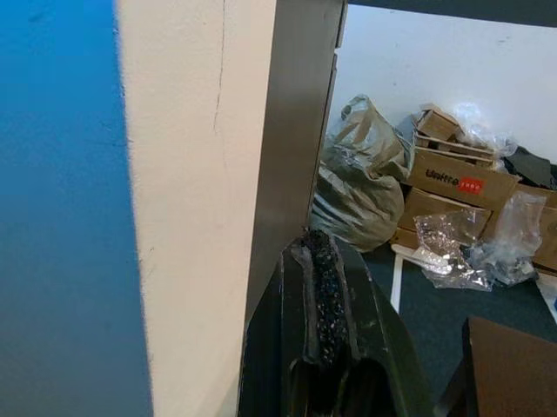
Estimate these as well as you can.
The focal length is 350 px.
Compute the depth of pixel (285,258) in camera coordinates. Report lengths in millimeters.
Approx. 81 mm
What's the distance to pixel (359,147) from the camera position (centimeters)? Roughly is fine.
Approx. 139 cm
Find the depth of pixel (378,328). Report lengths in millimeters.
Approx. 65 mm
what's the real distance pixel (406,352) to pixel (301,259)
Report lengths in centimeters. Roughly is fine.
Approx. 3 cm
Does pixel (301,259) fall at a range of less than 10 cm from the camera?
Yes
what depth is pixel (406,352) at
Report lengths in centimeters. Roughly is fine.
Approx. 7 cm
